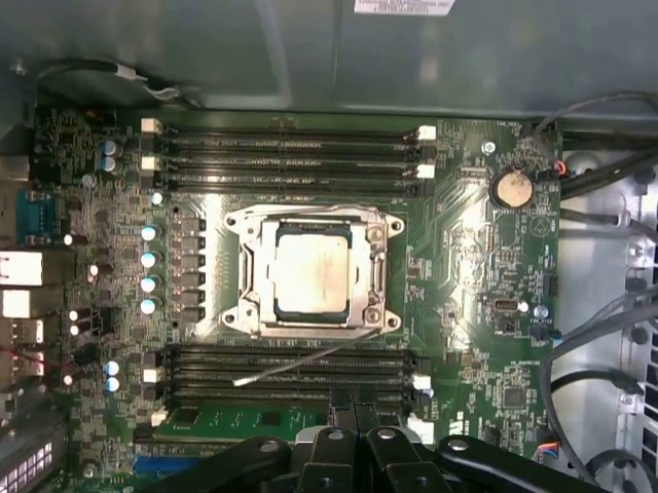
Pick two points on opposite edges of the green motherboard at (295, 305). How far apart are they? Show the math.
Real span: about 28.4 cm
Edges: (65, 299), (553, 312)
Span in pixels = sqrt((553 - 65)^2 + (312 - 299)^2) = 488 px
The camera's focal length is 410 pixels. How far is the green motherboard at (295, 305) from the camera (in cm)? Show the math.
Distance = focal length * real span / span in pixels = 410 * 28.4 / 488 = 23.9 cm
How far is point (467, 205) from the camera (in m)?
0.235
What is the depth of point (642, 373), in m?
0.250
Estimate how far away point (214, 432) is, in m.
0.210
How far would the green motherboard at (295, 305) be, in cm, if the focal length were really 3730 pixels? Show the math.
Distance = focal length * real span / span in pixels = 3730 * 28.4 / 488 = 217.1 cm
